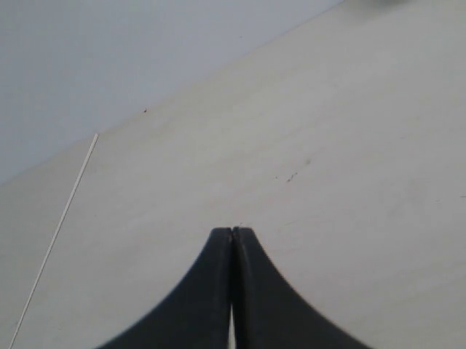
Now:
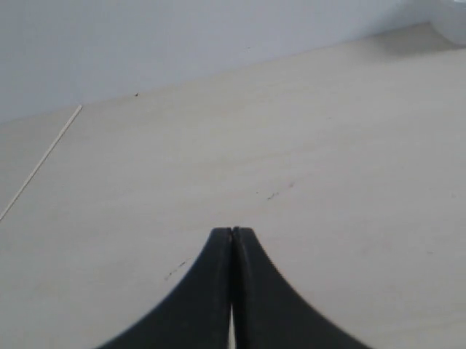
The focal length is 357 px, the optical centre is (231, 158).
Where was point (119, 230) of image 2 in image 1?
[152, 244]
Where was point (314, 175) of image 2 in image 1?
[326, 147]
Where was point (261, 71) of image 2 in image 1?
[257, 57]
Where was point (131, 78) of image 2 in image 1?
[136, 96]
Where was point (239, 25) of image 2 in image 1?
[224, 17]
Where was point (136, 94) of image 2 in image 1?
[145, 110]
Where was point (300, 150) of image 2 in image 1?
[309, 126]
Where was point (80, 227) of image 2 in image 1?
[117, 248]
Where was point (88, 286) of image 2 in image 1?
[133, 302]
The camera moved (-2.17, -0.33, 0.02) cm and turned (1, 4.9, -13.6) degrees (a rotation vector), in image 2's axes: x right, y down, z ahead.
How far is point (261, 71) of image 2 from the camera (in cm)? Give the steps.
In image 1: (257, 57)
Lens distortion: small
With the camera's turn undone = (257, 57) rotated by (-1, -4.9, 13.6) degrees = (249, 69)
Shift in x = 249 - 261 = -12 px
Pixels from centre = 249 - 231 = 18 px
Depth = (focal length * move right - pixels from centre * move ahead) / shift = (357 * (-2.17) - 18 * 0.02) / (-12) = (-774.69 - 0.36) / (-12) = -775.05 / (-12) = 64.6 cm
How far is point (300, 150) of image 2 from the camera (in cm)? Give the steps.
In image 1: (309, 126)
Lens distortion: small
With the camera's turn undone = (309, 126) rotated by (-1, -4.9, 13.6) degrees = (282, 148)
Shift in x = 282 - 300 = -18 px
Pixels from centre = 282 - 231 = 51 px
Depth = (focal length * move right - pixels from centre * move ahead) / shift = (357 * (-2.17) - 51 * 0.02) / (-18) = (-774.69 - 1.02) / (-18) = -775.71 / (-18) = 43.1 cm
